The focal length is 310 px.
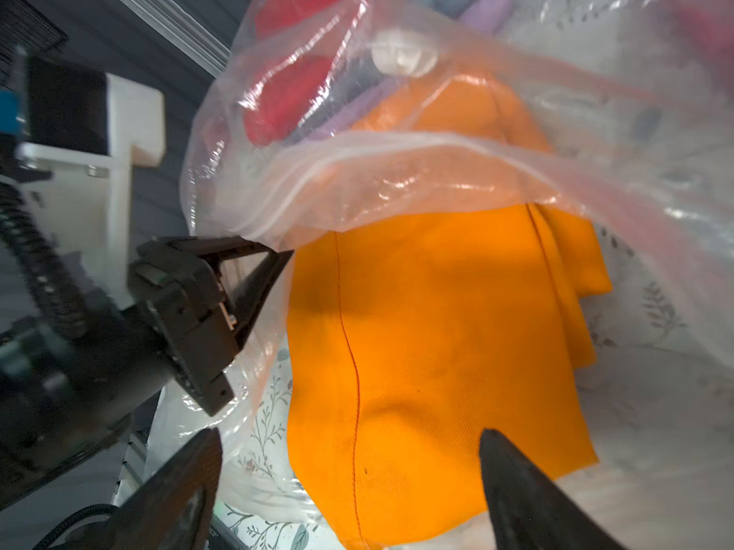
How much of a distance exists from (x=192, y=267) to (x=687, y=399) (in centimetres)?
24.7

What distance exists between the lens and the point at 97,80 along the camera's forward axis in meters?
0.122

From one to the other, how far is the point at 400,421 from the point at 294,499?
0.506 ft

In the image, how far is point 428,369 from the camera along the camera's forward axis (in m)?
0.207

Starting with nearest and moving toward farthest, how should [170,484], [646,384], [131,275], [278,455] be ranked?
1. [170,484]
2. [131,275]
3. [646,384]
4. [278,455]

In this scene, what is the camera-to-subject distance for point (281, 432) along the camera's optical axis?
32.7 centimetres

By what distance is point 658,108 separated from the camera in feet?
0.676

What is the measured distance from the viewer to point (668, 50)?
0.212 metres

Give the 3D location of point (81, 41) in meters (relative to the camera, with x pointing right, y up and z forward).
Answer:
(-0.482, 0.368, 0.500)

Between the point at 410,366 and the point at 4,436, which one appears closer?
the point at 4,436

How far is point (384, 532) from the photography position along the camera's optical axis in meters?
0.200

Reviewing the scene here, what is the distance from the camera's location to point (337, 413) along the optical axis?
24.9 centimetres

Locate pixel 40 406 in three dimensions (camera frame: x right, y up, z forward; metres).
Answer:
(-0.123, -0.046, 0.113)

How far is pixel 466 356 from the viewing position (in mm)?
196

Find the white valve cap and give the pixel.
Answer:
[403,53]

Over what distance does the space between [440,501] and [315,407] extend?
121 mm

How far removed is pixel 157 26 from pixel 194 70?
0.086 meters

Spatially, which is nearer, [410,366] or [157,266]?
[157,266]
